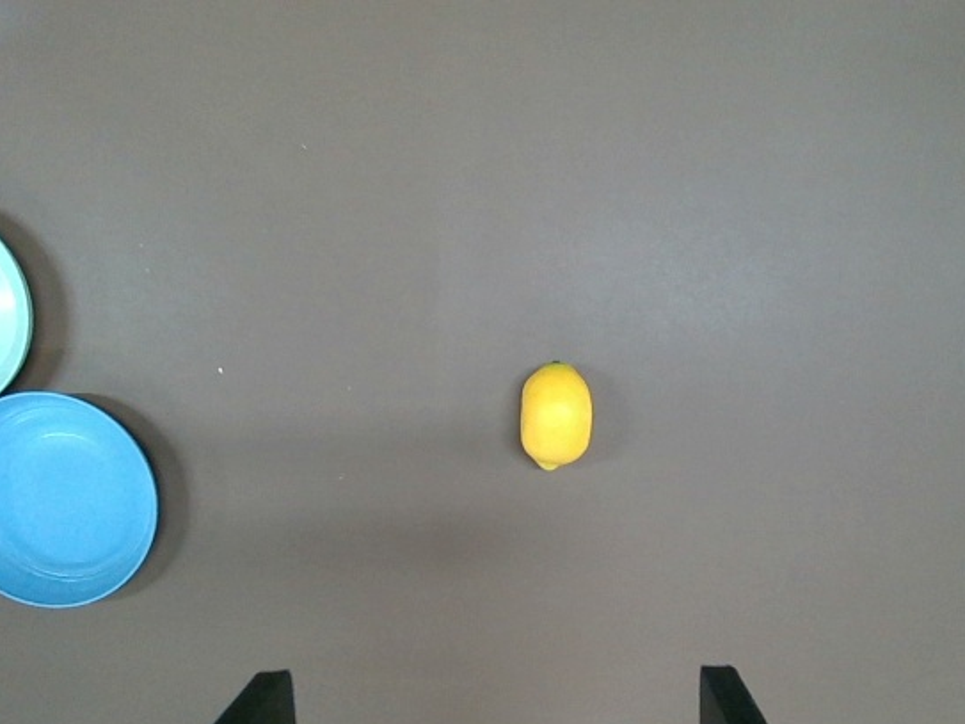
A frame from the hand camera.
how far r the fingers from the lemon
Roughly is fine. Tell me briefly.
Distance from the fingertips to the lemon: 40 centimetres.
